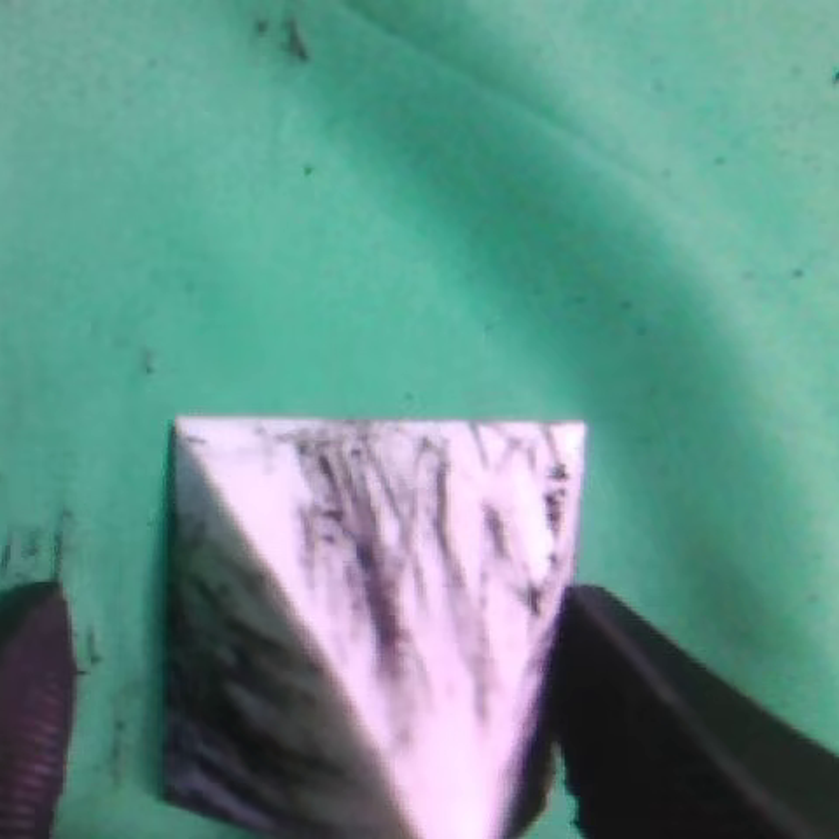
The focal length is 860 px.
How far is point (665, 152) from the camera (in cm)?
11.7
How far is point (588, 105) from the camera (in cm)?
11.6
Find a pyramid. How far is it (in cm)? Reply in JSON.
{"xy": [371, 572], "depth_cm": 10.4}
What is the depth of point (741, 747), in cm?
7.7
